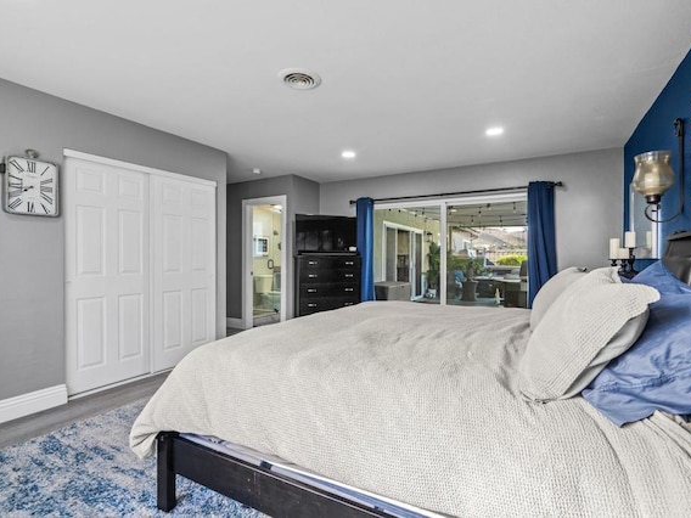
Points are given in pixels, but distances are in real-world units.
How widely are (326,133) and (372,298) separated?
281cm

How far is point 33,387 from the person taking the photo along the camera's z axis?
9.32ft

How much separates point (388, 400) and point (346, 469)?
9.5 inches

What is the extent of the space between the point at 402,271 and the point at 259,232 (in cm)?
331

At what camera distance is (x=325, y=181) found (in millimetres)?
6100

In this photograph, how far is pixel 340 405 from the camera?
117cm

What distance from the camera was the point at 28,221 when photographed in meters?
2.83

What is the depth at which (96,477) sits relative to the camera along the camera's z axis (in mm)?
1923

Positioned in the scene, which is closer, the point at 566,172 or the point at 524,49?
the point at 524,49

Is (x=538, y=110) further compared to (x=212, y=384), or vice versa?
(x=538, y=110)

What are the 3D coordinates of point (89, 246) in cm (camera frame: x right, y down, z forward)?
(-218, -11, 321)

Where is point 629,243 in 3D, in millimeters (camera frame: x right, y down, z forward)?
(2256, -121, 2843)

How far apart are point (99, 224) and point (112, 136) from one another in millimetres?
798

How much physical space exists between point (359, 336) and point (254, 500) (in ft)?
2.55

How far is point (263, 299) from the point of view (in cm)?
771

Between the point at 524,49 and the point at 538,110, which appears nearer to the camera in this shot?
the point at 524,49

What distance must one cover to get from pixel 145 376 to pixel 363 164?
3.53 metres

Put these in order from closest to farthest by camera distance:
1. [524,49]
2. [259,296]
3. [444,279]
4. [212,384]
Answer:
[212,384] → [524,49] → [444,279] → [259,296]

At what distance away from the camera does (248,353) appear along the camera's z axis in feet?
4.94

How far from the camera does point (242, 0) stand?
185 cm

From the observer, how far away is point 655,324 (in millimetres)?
979

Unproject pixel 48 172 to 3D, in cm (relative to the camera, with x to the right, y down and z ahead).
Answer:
(-229, -67, 292)

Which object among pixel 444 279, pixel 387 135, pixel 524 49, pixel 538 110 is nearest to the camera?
pixel 524 49
